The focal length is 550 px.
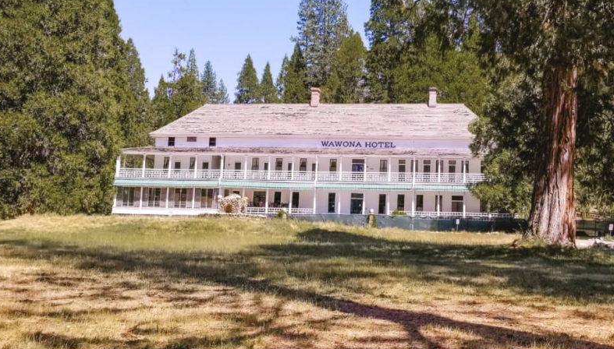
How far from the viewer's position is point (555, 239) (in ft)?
49.9

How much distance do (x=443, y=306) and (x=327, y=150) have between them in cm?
3800

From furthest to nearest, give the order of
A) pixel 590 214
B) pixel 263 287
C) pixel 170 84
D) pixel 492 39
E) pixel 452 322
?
pixel 170 84 > pixel 590 214 > pixel 492 39 > pixel 263 287 > pixel 452 322

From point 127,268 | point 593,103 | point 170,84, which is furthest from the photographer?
point 170,84

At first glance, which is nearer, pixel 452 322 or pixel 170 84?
pixel 452 322

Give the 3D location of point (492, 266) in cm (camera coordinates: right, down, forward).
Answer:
(436, 216, 1278)

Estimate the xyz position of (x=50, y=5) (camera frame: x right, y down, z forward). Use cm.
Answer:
(-1721, -1141, 3829)

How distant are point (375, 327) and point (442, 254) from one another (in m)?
11.1

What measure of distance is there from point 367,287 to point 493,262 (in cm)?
582

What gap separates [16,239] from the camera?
2071cm

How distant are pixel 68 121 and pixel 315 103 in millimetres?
23333

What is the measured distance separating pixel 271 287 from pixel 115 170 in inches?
1518

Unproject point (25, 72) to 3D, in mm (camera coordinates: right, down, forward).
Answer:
(-17949, -6559, 36501)

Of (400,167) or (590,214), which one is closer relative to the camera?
(400,167)

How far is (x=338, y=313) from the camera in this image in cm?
666

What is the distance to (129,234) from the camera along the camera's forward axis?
2488 cm

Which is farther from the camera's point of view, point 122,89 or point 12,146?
point 122,89

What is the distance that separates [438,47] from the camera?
14.8m

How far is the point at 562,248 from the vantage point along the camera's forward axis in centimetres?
1474

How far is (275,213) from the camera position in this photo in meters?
43.7

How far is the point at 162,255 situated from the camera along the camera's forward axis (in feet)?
48.7

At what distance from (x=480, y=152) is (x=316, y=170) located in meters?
12.7

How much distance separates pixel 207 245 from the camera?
19.3 m
